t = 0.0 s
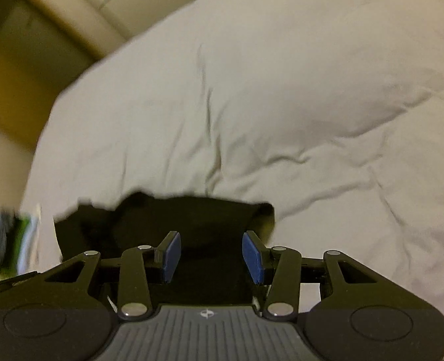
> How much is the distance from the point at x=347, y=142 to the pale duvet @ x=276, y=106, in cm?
Best guess: 13.7 cm.
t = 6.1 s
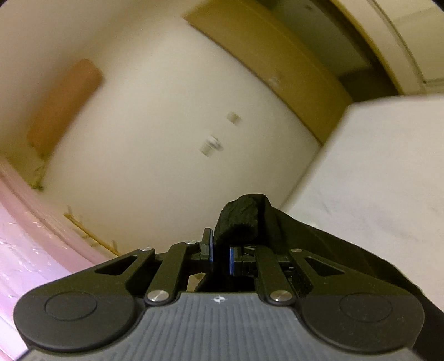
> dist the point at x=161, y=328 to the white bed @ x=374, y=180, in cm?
It's about 88.3 cm.
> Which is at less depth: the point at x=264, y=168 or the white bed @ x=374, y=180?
The white bed @ x=374, y=180 is nearer the lens.
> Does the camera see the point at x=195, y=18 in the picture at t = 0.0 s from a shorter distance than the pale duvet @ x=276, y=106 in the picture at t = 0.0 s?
no
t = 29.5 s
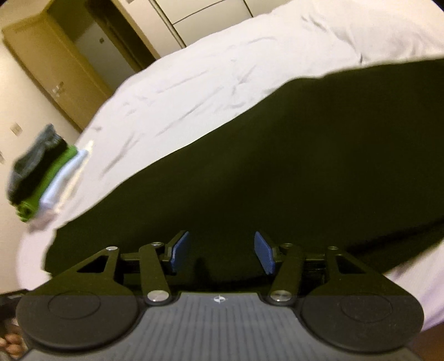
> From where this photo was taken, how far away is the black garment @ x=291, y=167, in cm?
Maybe 16.6 cm.
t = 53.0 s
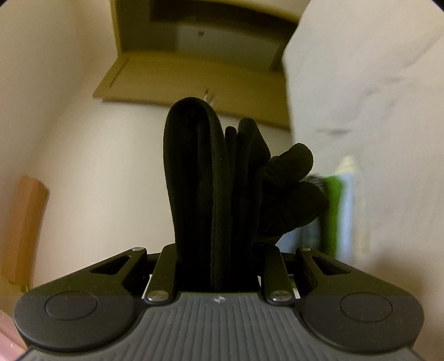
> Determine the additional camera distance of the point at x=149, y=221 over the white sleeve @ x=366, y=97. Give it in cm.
The point at x=149, y=221 sits 111.0 cm further back.
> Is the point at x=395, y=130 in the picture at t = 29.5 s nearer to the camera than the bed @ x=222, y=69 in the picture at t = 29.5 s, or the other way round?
The point at x=395, y=130 in the picture at t = 29.5 s, I think.
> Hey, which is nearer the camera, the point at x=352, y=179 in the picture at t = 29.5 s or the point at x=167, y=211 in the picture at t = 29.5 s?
The point at x=352, y=179 in the picture at t = 29.5 s, it seems.
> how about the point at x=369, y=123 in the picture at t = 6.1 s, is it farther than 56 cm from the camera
yes
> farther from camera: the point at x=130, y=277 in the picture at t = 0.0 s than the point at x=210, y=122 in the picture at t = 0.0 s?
no
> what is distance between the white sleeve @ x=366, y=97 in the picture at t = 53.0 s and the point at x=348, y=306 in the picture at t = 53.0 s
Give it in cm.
approx 52.8 cm
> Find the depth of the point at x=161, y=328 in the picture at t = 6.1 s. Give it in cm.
It's 4.4 cm away.
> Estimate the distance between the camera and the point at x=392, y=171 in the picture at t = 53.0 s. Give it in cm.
Around 32.2 cm.
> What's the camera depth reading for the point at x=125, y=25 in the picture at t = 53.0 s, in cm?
It's about 192.5 cm away.
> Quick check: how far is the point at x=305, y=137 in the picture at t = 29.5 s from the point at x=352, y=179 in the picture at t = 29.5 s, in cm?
They're about 7.0 cm apart.
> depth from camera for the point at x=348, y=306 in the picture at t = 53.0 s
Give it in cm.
I'd say 4.7 cm.
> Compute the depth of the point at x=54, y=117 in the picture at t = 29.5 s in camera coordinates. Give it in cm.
Its depth is about 142.3 cm.
